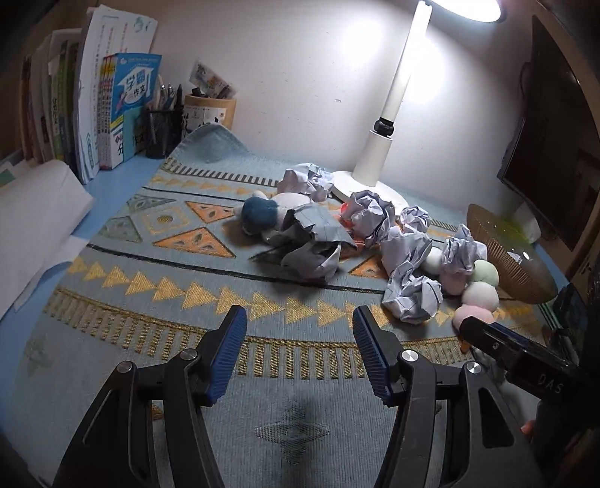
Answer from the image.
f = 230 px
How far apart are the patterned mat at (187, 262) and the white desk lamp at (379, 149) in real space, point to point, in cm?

35.0

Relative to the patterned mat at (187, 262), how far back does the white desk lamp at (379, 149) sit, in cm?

17.1

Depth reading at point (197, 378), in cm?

6.5

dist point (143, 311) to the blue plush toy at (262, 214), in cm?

13.6

